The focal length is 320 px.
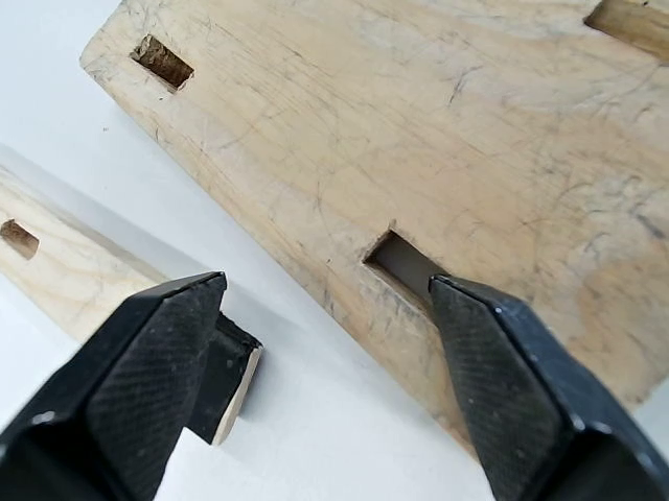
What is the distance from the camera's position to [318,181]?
10.9 cm

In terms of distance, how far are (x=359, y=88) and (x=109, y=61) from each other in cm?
11.3

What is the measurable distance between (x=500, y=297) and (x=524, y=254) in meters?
0.023

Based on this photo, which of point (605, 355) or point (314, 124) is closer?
point (605, 355)

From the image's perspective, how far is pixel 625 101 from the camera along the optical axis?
0.084 metres

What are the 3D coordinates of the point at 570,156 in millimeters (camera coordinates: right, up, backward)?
(65, 30, -87)

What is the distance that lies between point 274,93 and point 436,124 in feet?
0.196

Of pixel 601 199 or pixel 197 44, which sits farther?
pixel 197 44

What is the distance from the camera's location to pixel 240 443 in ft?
0.394

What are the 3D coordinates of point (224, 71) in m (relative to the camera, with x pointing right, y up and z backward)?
(-0.042, 0.075, -0.122)

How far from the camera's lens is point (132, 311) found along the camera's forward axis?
0.214 ft

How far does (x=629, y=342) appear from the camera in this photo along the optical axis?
0.264 ft

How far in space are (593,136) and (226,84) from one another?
122mm

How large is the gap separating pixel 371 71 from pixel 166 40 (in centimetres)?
9.0

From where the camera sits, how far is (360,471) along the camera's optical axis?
0.107 m

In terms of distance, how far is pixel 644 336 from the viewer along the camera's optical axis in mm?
80

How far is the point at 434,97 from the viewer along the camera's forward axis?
99mm

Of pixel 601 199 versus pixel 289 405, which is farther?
pixel 289 405

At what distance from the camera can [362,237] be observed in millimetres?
103

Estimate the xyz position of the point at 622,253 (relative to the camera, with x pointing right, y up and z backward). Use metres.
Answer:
(0.074, 0.003, -0.081)
